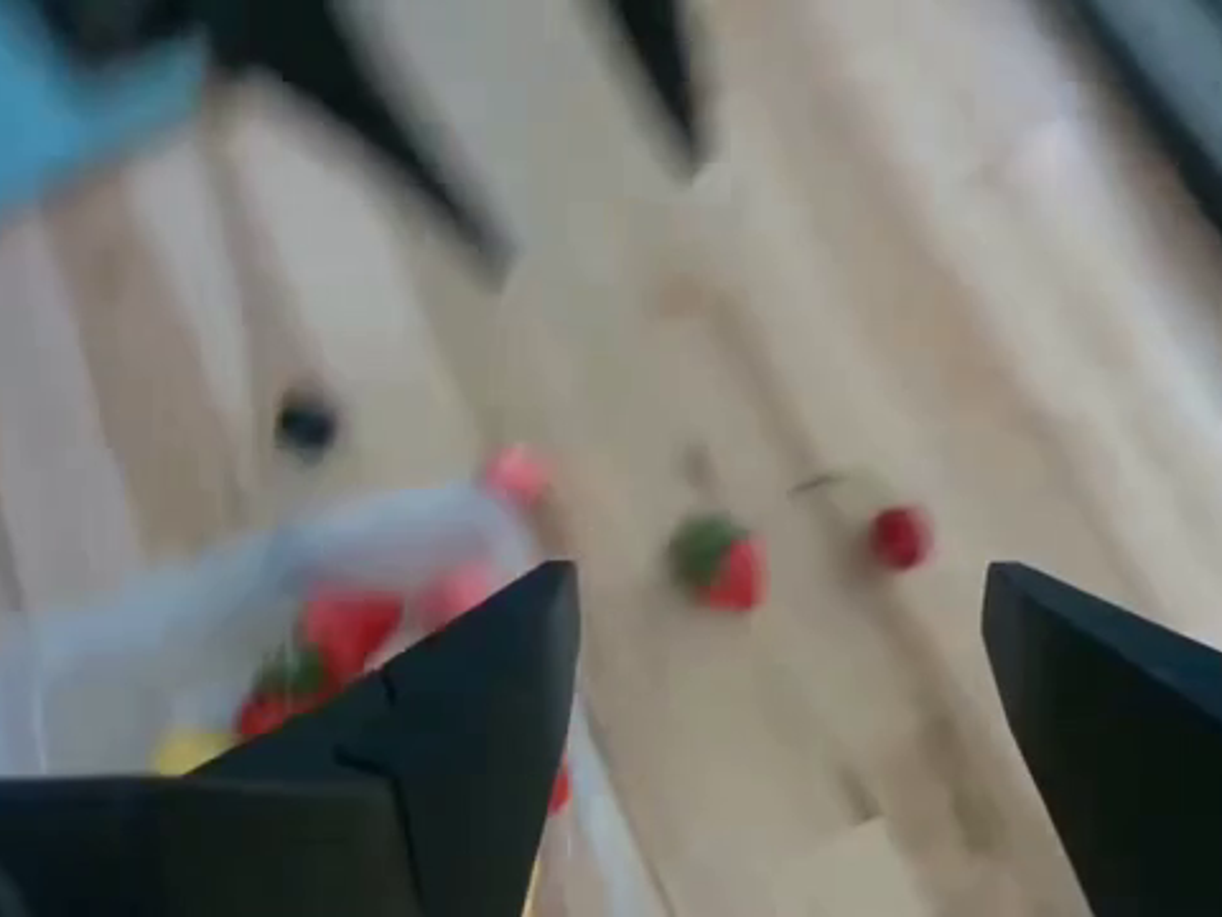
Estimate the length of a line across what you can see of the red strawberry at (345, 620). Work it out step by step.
True size ≈ 2.9 cm
Endpoints: (314, 596), (378, 646)
Size in pixels = √((378 − 314)² + (646 − 596)²) = 81 px
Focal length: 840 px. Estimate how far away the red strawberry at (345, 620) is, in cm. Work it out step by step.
Distance = focal length × true size / size in pixels = 840 × 2.9 / 81 = 30.1 cm
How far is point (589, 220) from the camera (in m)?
0.377
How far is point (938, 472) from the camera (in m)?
0.355
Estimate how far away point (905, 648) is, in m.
0.334
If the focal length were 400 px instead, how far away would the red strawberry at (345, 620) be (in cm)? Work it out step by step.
Distance = focal length × true size / size in pixels = 400 × 2.9 / 81 = 14.3 cm
